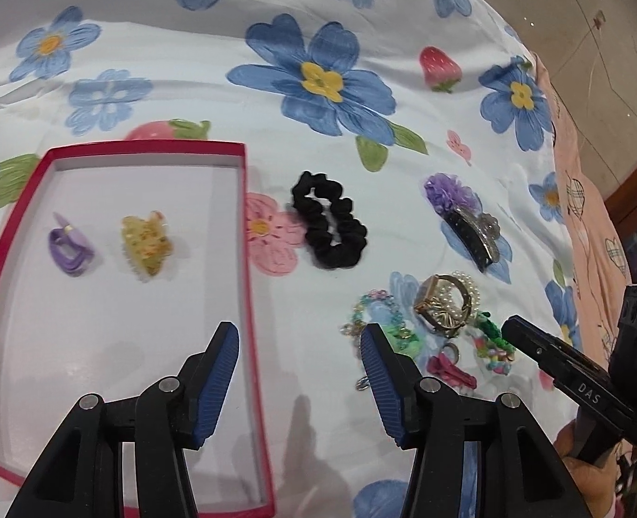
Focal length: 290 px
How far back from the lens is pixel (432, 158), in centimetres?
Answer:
roughly 42.7 cm
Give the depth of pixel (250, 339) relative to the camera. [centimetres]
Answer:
roughly 15.9 cm
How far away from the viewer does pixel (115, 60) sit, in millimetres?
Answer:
roughly 233 mm
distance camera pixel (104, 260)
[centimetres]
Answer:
roughly 17.2 cm
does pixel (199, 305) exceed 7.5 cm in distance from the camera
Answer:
yep
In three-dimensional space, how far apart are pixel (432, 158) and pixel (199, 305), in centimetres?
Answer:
roughly 41.2 cm
